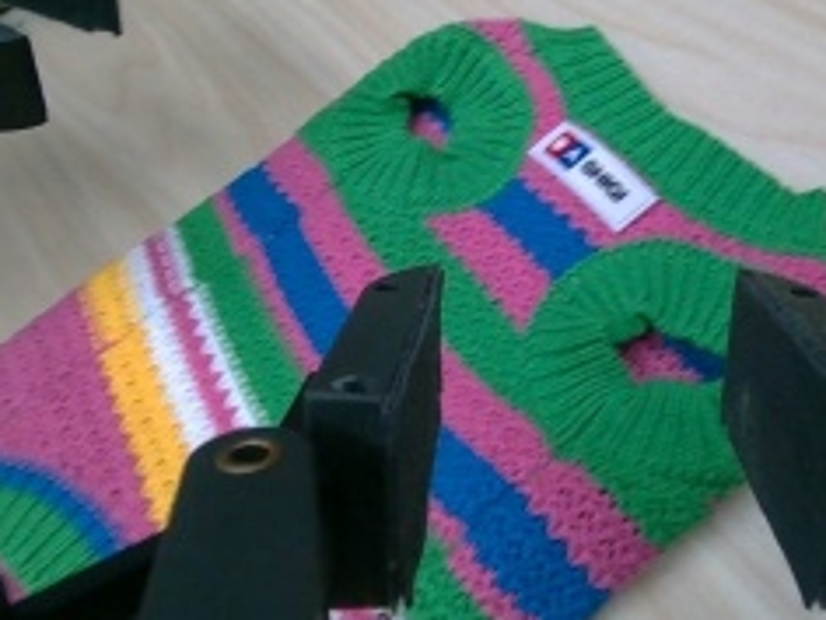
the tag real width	1.5 centimeters
